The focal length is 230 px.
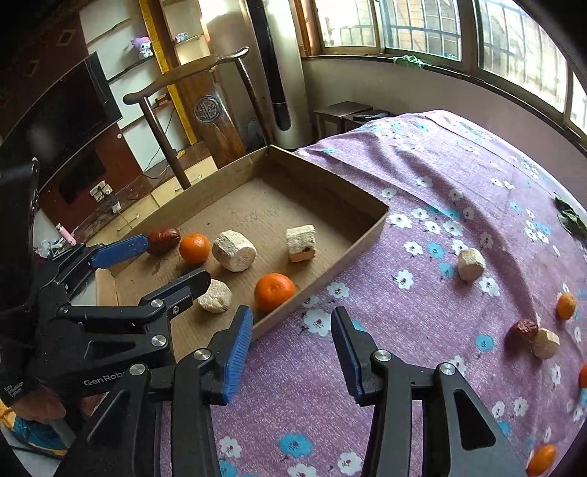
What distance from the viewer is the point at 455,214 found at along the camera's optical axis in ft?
0.747

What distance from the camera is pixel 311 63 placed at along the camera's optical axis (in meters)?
1.383

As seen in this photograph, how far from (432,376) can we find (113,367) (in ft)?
0.423

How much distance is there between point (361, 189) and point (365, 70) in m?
1.527

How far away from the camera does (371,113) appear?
1152 mm

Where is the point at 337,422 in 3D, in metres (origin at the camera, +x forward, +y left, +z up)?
(0.131, -0.035, -0.126)

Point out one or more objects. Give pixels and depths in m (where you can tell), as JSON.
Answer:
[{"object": "date", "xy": [521, 330]}, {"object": "small orange", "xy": [566, 305]}, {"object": "purple flowered bedspread", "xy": [422, 176], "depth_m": 0.279}, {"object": "pale chunk", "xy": [546, 343]}]

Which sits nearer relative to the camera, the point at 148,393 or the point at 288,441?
the point at 148,393

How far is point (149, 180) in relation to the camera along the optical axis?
1473 millimetres

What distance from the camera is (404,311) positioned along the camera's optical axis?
0.176 metres

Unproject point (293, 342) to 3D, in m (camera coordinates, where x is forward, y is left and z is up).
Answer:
(0.179, -0.003, -0.075)

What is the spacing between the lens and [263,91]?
4.984 ft

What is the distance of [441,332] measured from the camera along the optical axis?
0.509ft

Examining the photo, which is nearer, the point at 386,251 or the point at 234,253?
the point at 234,253

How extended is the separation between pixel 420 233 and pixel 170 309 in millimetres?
248

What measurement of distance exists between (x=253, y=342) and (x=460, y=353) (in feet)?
0.605

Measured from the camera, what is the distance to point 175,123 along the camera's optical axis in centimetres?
152.3

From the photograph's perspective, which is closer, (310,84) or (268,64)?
(268,64)
